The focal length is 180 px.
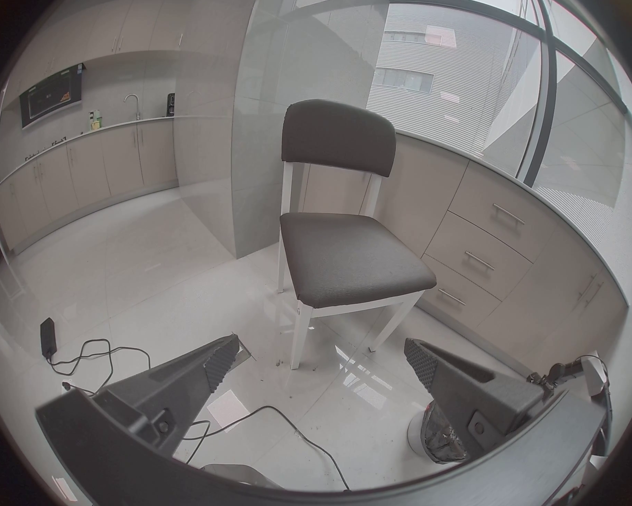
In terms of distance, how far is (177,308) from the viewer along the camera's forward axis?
0.650 meters

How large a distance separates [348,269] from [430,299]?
27.95 inches

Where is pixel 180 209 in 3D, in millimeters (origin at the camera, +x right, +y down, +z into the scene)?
(-1179, -375, 1298)

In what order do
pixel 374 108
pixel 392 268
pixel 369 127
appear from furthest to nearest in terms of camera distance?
pixel 374 108
pixel 369 127
pixel 392 268

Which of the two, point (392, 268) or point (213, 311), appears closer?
point (392, 268)

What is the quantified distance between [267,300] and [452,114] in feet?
5.063

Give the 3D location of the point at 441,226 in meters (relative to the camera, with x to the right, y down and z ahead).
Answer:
(0.538, -0.115, 0.661)

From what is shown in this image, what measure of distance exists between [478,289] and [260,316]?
988mm

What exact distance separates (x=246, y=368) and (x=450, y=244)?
0.953 meters

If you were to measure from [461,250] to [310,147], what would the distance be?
0.727 m

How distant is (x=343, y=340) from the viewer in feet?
2.320

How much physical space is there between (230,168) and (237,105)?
263 mm

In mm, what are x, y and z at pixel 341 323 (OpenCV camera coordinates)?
(118, 321, 775)

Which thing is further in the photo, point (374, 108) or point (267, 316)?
point (374, 108)

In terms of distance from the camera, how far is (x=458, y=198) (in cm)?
57.6

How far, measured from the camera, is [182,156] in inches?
42.72

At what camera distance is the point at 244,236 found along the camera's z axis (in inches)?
36.63

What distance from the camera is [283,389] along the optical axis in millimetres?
510

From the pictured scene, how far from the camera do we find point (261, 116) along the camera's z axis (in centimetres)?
63.5

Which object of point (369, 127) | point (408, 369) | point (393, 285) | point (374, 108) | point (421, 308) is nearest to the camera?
point (393, 285)

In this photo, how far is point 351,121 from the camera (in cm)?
46.0

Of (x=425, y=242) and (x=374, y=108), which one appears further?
(x=374, y=108)

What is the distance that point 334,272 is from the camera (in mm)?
362
